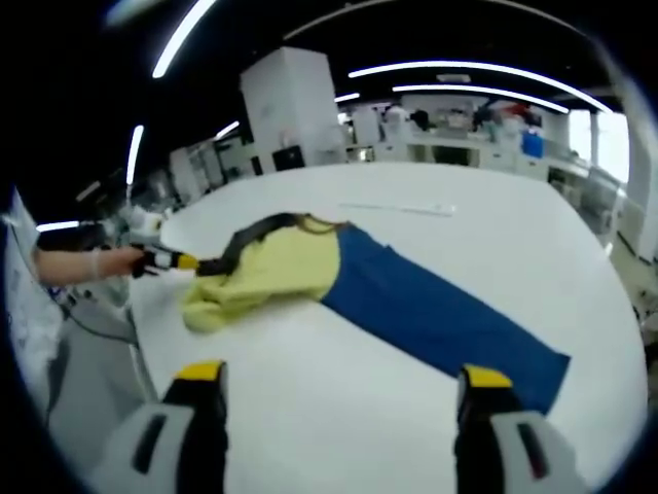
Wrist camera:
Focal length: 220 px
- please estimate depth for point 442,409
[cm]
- 14.3 centimetres
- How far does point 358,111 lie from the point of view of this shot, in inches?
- 80.8 inches
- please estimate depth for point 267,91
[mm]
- 2171 millimetres
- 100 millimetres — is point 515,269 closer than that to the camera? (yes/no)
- no
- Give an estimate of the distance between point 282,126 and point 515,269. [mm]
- 3100 millimetres
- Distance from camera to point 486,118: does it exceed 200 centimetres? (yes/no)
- yes
